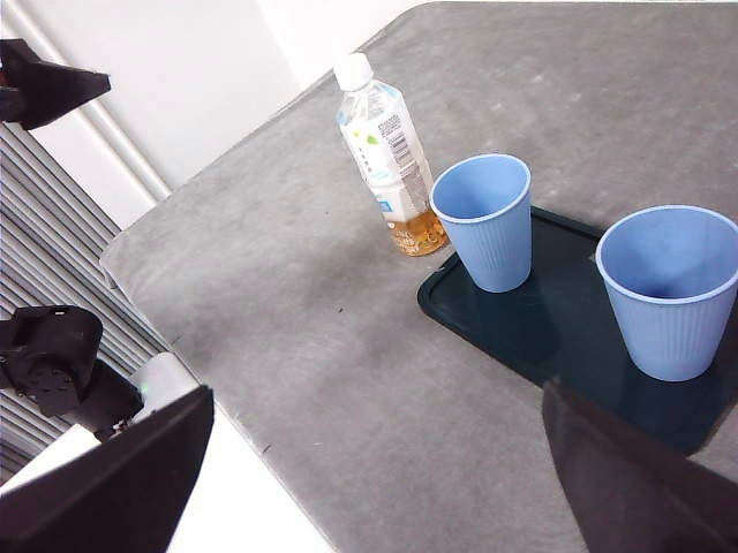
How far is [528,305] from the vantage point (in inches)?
18.12

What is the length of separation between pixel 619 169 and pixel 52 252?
4.377 feet

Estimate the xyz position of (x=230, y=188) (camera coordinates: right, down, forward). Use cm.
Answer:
(-22.9, -13.4, 80.4)

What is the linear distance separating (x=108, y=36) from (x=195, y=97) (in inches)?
9.54

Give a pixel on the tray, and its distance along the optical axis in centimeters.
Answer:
(542, 328), 44.0 centimeters

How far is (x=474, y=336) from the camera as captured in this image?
17.95 inches

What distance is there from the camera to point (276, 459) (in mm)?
453

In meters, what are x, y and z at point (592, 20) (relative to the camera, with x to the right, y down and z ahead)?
(0.304, -0.362, 0.742)

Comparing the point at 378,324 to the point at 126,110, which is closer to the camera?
the point at 378,324

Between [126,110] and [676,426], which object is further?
[126,110]

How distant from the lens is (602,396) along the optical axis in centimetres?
38.5

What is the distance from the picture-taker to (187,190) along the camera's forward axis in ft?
2.79

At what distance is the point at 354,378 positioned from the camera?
0.48 m

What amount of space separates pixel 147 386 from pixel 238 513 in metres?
0.21

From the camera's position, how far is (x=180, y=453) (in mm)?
104

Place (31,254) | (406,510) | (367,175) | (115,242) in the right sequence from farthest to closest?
(31,254) → (115,242) → (367,175) → (406,510)

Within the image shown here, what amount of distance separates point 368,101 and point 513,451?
0.31 meters

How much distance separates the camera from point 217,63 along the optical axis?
1.40 meters
